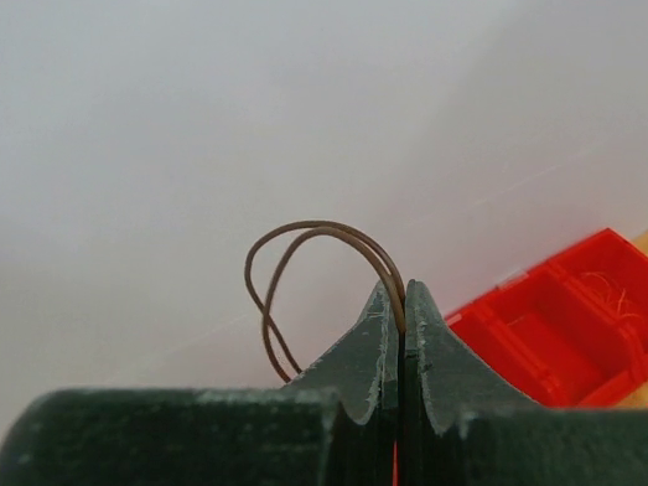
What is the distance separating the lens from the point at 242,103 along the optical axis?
0.359 metres

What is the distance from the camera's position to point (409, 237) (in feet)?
1.684

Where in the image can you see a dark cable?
(310,226)

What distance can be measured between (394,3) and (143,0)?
0.534 feet

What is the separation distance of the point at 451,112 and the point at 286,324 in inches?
9.48

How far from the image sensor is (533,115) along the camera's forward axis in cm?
49.6

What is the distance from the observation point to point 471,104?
0.449m

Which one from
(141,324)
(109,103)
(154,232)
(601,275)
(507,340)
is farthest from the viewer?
(601,275)

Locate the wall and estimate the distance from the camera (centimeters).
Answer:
(182, 76), 33.2 centimeters

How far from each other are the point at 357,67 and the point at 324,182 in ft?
0.305

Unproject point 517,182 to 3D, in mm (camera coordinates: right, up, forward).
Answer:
(205, 64, 544)

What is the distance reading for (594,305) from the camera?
60.6cm

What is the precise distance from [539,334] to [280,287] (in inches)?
15.26

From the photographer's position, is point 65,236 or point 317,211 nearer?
point 65,236

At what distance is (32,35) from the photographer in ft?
0.946

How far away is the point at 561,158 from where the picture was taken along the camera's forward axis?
21.98 inches

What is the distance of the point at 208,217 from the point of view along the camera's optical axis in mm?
396

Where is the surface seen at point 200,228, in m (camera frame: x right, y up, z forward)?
(-0.086, 0.010, 0.399)

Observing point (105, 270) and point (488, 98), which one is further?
point (488, 98)
